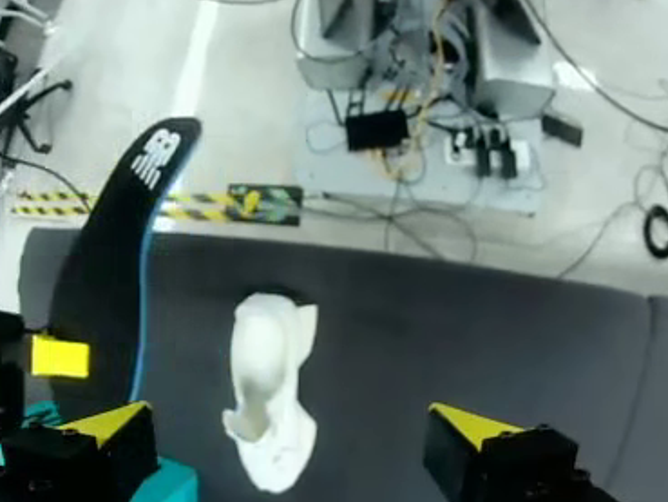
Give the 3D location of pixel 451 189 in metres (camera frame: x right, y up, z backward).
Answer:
(0.364, 0.190, -1.131)

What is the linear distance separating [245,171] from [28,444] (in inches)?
54.62

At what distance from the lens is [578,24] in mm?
1170

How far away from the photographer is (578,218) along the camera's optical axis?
113.0cm

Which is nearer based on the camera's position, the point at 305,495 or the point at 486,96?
the point at 305,495

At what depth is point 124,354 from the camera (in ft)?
0.64

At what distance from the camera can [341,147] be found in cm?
120.1

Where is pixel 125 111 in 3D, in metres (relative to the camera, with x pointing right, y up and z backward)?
(-0.959, 0.672, -1.522)

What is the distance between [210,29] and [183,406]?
5.234 ft

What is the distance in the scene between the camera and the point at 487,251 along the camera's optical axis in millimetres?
1178

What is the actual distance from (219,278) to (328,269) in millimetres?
164

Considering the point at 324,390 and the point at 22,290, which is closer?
the point at 324,390

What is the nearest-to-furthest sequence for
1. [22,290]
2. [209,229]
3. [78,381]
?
1. [78,381]
2. [22,290]
3. [209,229]

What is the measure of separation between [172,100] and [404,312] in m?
1.46

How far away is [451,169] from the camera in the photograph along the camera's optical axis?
1125 mm

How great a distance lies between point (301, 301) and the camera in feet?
1.72

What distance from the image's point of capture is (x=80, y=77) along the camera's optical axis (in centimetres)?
161.4

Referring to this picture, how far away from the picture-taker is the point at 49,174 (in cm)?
159.9

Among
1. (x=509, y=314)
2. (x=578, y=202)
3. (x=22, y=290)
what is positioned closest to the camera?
(x=509, y=314)

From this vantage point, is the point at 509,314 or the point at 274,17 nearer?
the point at 509,314

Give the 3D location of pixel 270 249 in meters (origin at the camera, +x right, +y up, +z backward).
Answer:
(-0.089, 0.003, -0.537)

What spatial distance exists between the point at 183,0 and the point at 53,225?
1.33m

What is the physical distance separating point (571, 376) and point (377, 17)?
1.05m
